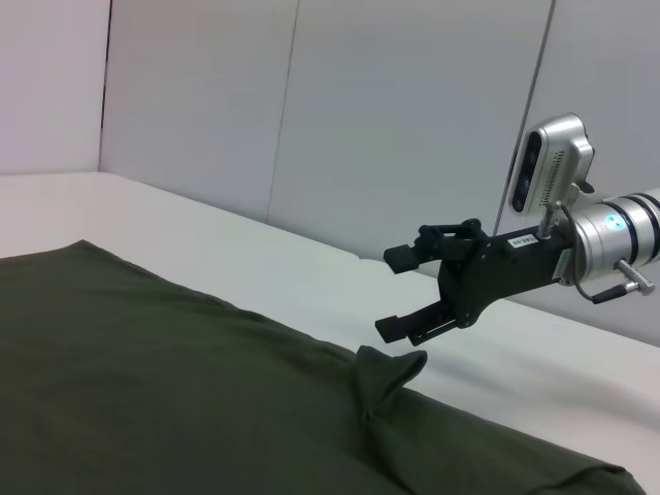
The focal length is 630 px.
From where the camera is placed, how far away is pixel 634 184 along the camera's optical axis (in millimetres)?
776

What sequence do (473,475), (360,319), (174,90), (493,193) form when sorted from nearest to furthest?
(473,475) → (360,319) → (493,193) → (174,90)

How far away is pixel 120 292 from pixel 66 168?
22.84 inches

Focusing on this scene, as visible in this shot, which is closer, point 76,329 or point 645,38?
point 76,329

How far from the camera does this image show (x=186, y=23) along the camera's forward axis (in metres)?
1.062

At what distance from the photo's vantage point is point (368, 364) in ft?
1.781

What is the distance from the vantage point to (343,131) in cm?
95.7

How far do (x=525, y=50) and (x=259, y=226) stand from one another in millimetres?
476

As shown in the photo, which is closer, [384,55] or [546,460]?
[546,460]

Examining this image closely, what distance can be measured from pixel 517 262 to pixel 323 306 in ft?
0.890

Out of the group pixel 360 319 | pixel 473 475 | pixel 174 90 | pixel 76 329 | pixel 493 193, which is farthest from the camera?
pixel 174 90

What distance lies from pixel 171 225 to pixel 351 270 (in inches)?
11.13

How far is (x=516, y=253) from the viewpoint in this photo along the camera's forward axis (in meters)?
0.505

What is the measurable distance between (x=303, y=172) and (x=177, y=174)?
10.23 inches

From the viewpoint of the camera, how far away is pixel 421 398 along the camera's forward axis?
0.509 m

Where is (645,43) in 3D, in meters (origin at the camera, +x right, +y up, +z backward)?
(0.379, 0.245, -0.746)

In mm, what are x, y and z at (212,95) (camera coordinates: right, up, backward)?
(-185, 264, -1062)

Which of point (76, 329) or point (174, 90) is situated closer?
point (76, 329)

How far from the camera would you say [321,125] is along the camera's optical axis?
974mm

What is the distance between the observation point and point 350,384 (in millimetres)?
532

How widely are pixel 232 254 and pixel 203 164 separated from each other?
0.298 metres

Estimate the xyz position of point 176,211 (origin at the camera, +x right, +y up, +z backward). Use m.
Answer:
(-0.237, 0.064, -1.022)

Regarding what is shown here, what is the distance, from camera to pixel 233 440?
43.8cm
